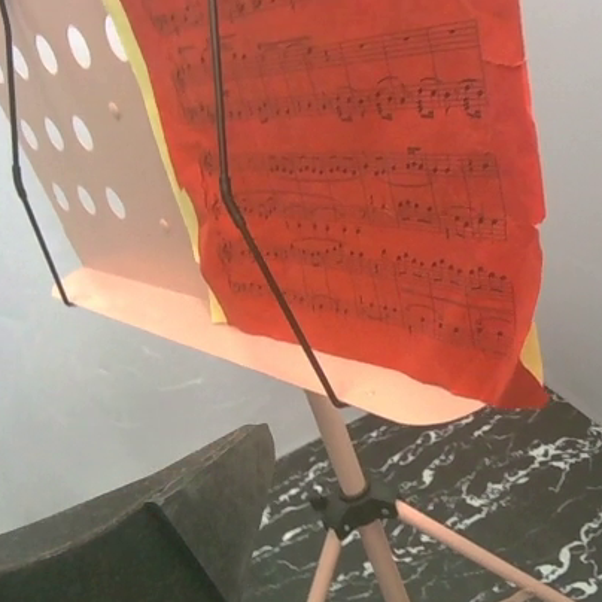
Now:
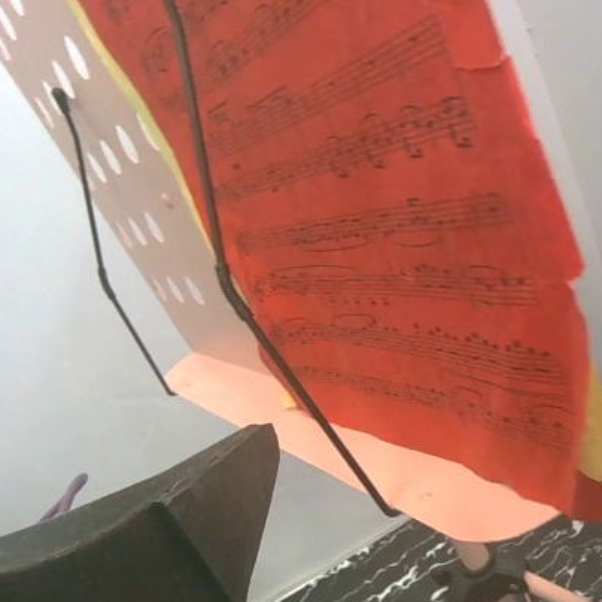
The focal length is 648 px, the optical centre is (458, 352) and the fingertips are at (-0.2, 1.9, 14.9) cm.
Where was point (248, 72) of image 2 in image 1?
[269, 16]
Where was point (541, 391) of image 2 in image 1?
[492, 306]
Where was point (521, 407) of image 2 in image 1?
[472, 319]
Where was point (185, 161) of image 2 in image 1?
[160, 78]
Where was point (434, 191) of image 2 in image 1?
[436, 145]
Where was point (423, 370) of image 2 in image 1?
[381, 289]
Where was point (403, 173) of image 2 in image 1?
[409, 127]
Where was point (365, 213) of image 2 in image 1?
[360, 154]
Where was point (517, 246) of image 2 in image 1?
[499, 195]
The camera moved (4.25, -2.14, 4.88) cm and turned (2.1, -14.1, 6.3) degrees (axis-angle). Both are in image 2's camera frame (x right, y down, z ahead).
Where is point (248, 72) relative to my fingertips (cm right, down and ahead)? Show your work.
Match in image 1: (269, 16)
Lens distortion: small
Corrected for the turn = (269, 16) rotated by (-2.1, 14.1, -6.3) degrees = (403, 73)
Shift in x = 403 - 248 = 155 px
Pixels from centre = 403 - 458 = -55 px
Depth = (focal length · move right - pixels from centre · move ahead) / shift = (648 · 4.25 - (-55) · 4.88) / 155 = (2754 - (-268.4)) / 155 = 3022.4 / 155 = 19.5 cm
Right of the camera = (x - centre x) · depth / focal length = (248 - 458) · 19.5 / 648 = -6.3 cm
Down from the camera = (y - centre y) · depth / focal length = (72 - 352) · 19.5 / 648 = -8.4 cm
Offset = (right, down, depth) - fingertips = (-6.3, -8.4, 19.5) - (-0.2, 1.9, 14.9) = (-6.1, -10.3, 4.6) cm
Between the fingers? no
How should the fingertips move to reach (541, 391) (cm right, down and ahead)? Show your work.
Match in image 1: (492, 306)
Lens distortion: small
Corrected for the turn = (492, 306) rotated by (-2.1, 14.1, -6.3) degrees = (653, 316)
Shift in x = 653 - 541 = 112 px
Pixels from centre = 653 - 458 = 195 px
Depth = (focal length · move right - pixels from centre · move ahead) / shift = (648 · 4.25 - 195 · 4.88) / 112 = (2754 - 951.6) / 112 = 1802.4 / 112 = 16.1 cm
Right of the camera = (x - centre x) · depth / focal length = (541 - 458) · 16.1 / 648 = 2.1 cm
Down from the camera = (y - centre y) · depth / focal length = (391 - 352) · 16.1 / 648 = 1.0 cm
Offset = (right, down, depth) - fingertips = (2.1, 1.0, 16.1) - (-0.2, 1.9, 14.9) = (2.3, -0.9, 1.2) cm
Between the fingers? maybe
